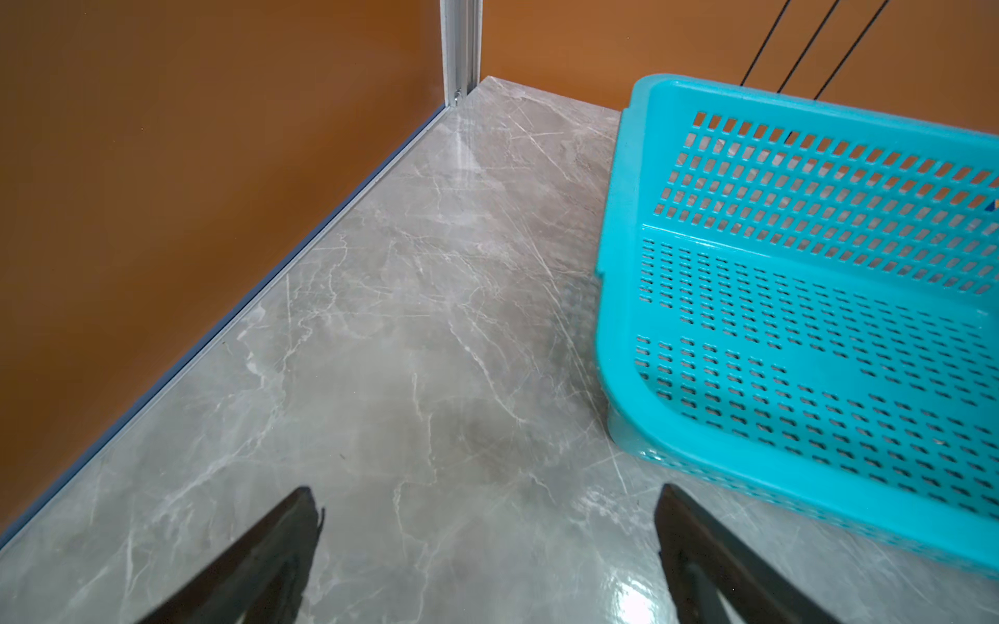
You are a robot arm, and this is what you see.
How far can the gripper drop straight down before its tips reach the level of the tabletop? 0.106 metres
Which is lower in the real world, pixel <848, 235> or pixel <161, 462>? pixel <161, 462>
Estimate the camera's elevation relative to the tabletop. 0.213 metres
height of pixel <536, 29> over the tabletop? 0.055 metres
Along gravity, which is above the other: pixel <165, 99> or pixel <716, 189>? pixel <165, 99>
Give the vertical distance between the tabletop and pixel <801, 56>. 0.080 metres
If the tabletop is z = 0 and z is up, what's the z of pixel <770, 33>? 0.092 metres
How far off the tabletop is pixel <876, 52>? 0.094 metres
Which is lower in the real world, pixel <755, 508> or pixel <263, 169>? pixel <755, 508>
